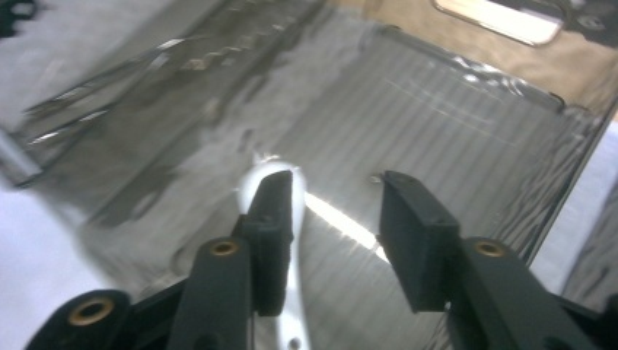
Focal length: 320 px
What is the depth value of the spot at pixel column 560, row 177 in centimetres? -> 20.1 cm
What's the distance from my viewpoint to the spot at pixel column 540, row 120 in centimetres? -> 21.8 cm
Tell me how far into the scene the spot at pixel column 264, row 25 sits, measured from the camera. (in centimetres) -> 28.9 cm
Is it the spot at pixel column 220, row 114 or the spot at pixel column 497, row 306 that's farther from the camera? -> The spot at pixel column 220, row 114
Report the depth value at the spot at pixel column 531, row 105. (in centimetres) -> 22.4 cm
Estimate depth: the spot at pixel column 528, row 204. (in centimetres) -> 19.4 cm
What's the as-the-crow-flies distance from the spot at pixel column 560, row 177 to the spot at pixel column 220, row 114 in centimetres? -> 24.1 cm
